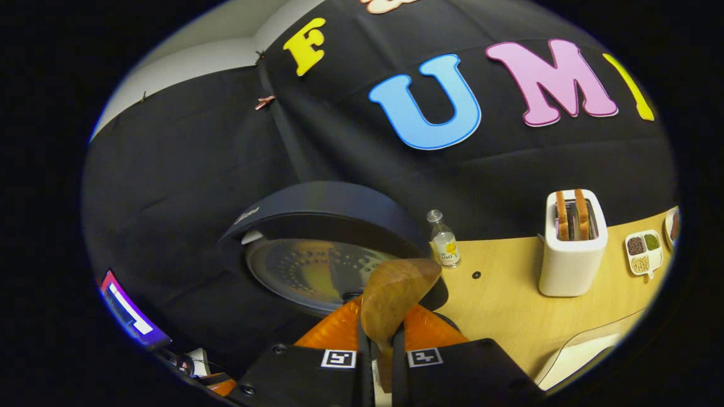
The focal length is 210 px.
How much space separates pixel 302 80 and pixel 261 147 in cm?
45.3

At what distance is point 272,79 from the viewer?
903mm

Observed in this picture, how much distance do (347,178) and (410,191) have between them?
12.17 inches

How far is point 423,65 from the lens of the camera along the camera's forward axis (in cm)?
46.7

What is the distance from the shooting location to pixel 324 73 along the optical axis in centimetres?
69.9

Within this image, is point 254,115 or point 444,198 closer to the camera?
point 444,198

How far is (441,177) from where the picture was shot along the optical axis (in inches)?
25.10

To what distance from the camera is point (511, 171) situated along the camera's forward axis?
1.549 ft

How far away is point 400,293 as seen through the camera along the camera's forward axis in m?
0.097

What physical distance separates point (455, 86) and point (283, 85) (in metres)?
0.901

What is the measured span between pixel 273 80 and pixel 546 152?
1352 millimetres

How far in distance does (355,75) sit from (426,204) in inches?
24.92

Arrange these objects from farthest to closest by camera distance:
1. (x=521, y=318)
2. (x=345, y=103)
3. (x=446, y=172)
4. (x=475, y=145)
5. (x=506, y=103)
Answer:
(x=345, y=103)
(x=446, y=172)
(x=475, y=145)
(x=506, y=103)
(x=521, y=318)

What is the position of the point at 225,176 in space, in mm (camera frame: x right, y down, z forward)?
(-668, -151, 810)

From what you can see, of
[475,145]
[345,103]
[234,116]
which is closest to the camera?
[475,145]

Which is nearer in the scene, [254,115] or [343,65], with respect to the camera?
[343,65]

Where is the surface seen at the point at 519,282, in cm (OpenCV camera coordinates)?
(37.9, 22.1, 34.1)

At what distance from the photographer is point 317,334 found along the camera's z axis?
8.4 cm

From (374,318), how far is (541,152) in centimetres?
61.6

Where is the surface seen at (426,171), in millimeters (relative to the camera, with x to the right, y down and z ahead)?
(219, -128, 662)

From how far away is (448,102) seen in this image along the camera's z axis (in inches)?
19.58

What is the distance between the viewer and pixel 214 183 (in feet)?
2.524

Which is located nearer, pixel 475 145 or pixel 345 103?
pixel 475 145
